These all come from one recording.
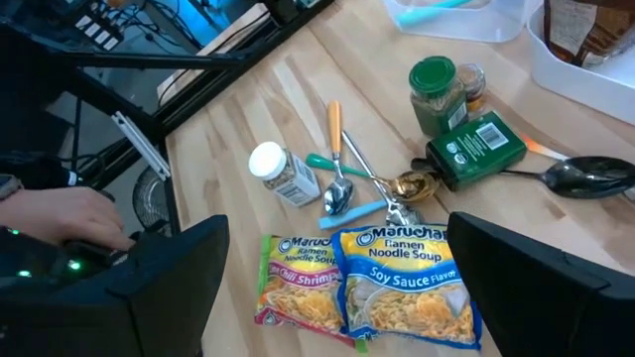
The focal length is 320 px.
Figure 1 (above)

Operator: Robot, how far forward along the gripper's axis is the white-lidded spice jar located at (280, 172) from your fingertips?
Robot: 25.3 cm
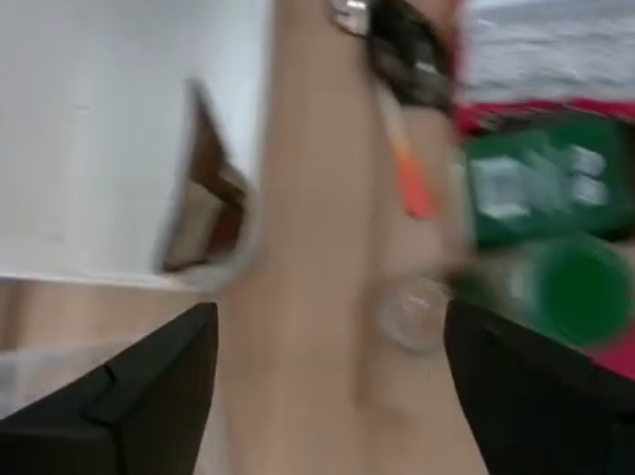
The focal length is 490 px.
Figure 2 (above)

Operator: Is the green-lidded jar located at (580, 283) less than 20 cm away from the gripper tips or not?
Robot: yes
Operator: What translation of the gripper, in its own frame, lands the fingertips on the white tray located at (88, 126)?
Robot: left 13.9 cm, then up 1.4 cm, then forward 22.2 cm
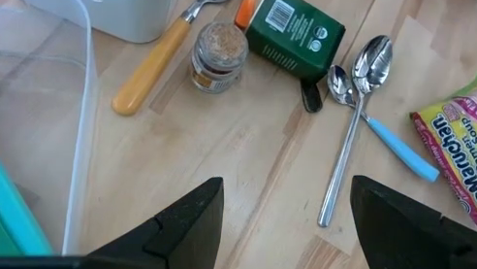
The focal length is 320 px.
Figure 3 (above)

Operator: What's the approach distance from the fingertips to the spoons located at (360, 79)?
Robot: 21.8 cm
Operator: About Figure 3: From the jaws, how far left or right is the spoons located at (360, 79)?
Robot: right 8.9 cm
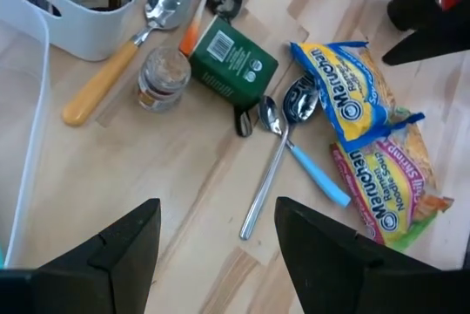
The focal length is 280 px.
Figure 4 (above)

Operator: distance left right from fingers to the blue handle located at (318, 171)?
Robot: right 12.9 cm
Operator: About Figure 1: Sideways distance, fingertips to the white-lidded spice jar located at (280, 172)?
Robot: left 5.2 cm
